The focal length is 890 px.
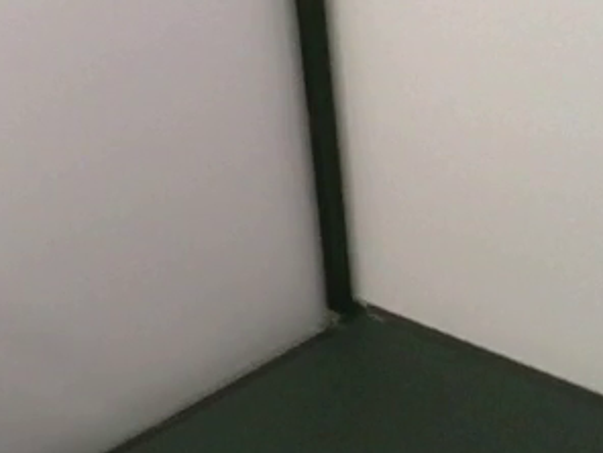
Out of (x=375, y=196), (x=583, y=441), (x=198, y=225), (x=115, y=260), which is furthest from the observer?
(x=375, y=196)

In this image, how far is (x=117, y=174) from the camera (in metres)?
0.82

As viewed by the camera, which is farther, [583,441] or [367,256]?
[367,256]

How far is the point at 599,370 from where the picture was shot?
844mm

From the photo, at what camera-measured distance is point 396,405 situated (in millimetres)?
837

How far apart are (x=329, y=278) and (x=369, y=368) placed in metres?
0.17

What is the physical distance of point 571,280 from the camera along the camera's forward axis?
0.83 m

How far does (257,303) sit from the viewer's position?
0.99 meters

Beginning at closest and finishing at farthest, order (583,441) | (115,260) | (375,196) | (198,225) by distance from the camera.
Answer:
1. (583,441)
2. (115,260)
3. (198,225)
4. (375,196)

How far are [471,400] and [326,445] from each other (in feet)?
0.46

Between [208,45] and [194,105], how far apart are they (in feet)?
0.18

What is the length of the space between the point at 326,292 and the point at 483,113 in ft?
1.00

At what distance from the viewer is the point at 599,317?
32.47 inches

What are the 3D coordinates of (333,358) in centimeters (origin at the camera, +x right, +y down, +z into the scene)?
(3.0, 13.5, 92.0)

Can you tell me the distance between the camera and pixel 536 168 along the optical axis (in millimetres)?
814

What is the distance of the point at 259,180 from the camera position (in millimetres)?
944

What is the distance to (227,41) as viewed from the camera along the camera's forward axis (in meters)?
0.87

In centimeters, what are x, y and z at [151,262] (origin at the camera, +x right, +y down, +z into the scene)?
(-14.9, 3.5, 87.1)

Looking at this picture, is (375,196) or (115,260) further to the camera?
(375,196)

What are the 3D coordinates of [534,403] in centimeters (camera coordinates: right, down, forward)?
(20.0, 15.7, 82.3)

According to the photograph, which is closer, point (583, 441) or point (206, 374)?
point (583, 441)

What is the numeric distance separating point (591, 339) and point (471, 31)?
28.8 centimetres

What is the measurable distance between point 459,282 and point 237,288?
0.736 feet
